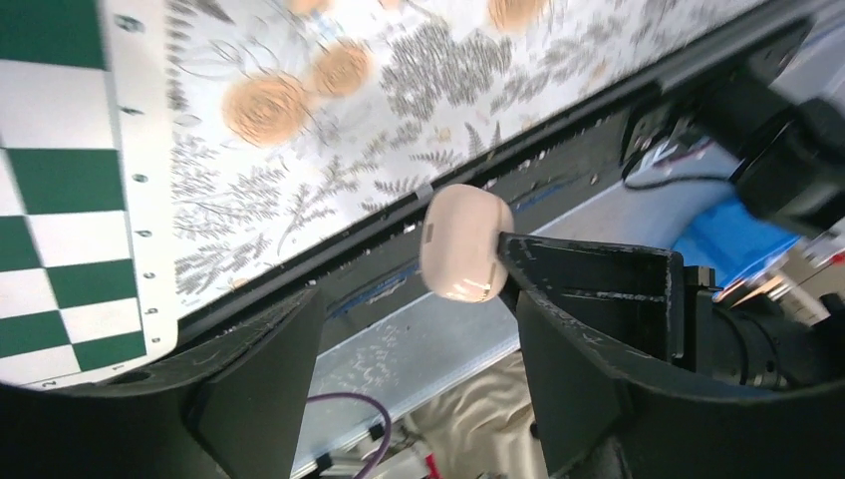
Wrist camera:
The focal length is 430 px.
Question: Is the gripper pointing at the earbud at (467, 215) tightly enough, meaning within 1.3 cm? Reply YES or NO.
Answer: NO

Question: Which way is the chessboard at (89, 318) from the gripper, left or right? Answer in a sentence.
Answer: To center on the chessboard at (89, 318), the arm must translate left.

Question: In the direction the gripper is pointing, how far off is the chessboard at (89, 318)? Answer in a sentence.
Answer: Along the gripper's pointing direction, the chessboard at (89, 318) lies ahead of the fingertips by 47 mm.

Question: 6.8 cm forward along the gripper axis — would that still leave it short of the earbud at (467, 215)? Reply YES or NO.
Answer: NO

